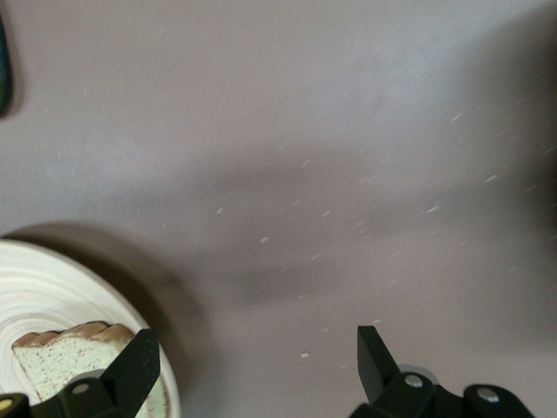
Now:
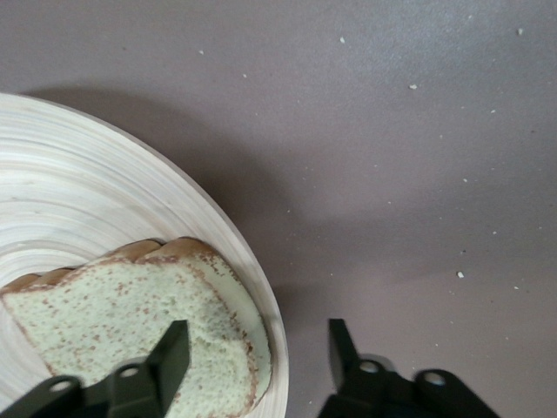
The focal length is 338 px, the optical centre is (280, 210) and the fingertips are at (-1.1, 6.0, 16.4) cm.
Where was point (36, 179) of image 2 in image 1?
[38, 282]
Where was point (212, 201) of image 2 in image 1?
[132, 309]
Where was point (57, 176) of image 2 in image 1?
[49, 282]
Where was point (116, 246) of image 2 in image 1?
[82, 322]
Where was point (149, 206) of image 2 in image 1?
[100, 304]
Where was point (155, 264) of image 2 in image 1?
[98, 342]
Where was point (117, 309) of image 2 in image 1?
[78, 364]
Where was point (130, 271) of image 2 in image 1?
[85, 343]
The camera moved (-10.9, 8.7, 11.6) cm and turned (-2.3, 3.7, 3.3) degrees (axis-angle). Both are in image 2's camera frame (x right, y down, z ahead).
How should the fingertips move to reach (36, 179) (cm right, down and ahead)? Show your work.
Same point in image 1: (38, 282)
Lens distortion: small
Without the rotation = (38, 282) rotated by (2.3, -3.7, -3.3) degrees = (10, 286)
Parallax in y = 286 - 179 = 107 px
Pixels from centre = 286 - 210 = 76 px
Depth = (focal length · move down - pixels from centre · move ahead) / parallax = (338 · 8.7 - 76 · 11.6) / 107 = (2940.6 - 881.6) / 107 = 2059 / 107 = 19.2 cm
Right of the camera ≈ -14.0 cm
Down from the camera ≈ -1.8 cm
Offset = (right, down, depth) - fingertips = (-14.0, -1.8, 19.2) - (-1.1, 6.0, 16.4) = (-12.9, -7.8, 2.8) cm
Is that point where the fingertips would close? no
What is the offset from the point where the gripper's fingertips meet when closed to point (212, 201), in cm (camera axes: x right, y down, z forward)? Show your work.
Same point in image 1: (132, 309)
Lens distortion: small
Without the rotation = (132, 309) rotated by (2.3, -3.7, -3.3) degrees = (113, 306)
Parallax in y = 306 - 201 = 105 px
Pixels from centre = 306 - 210 = 96 px
Depth = (focal length · move down - pixels from centre · move ahead) / parallax = (338 · 8.7 - 96 · 11.6) / 105 = (2940.6 - 1113.6) / 105 = 1827 / 105 = 17.4 cm
Right of the camera = (x - centre x) · depth / focal length = (212 - 280) · 17.4 / 338 = -3.5 cm
Down from the camera = (y - centre y) · depth / focal length = (201 - 210) · 17.4 / 338 = -0.5 cm
Offset = (right, down, depth) - fingertips = (-3.5, -0.5, 17.4) - (-1.1, 6.0, 16.4) = (-2.4, -6.5, 1.0) cm
Is that point where the fingertips would close? no
